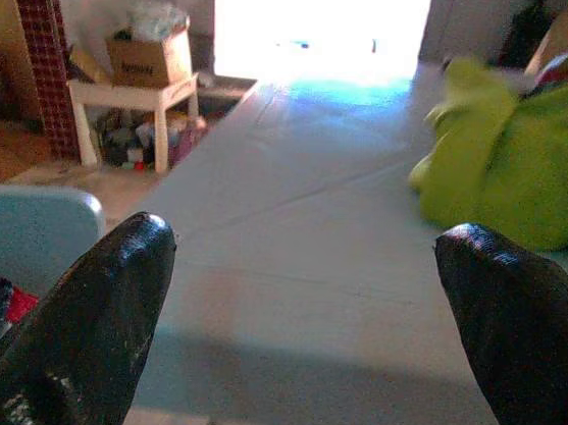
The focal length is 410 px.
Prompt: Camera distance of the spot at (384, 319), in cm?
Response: Around 14.9 cm.

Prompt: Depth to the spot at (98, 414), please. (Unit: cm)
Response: That's 6.5 cm.

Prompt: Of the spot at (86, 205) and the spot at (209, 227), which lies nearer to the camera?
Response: Closer: the spot at (209, 227)

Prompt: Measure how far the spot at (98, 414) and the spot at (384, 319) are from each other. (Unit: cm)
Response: They're about 10.6 cm apart.

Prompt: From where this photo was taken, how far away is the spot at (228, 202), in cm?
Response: The spot at (228, 202) sits about 21.5 cm away.

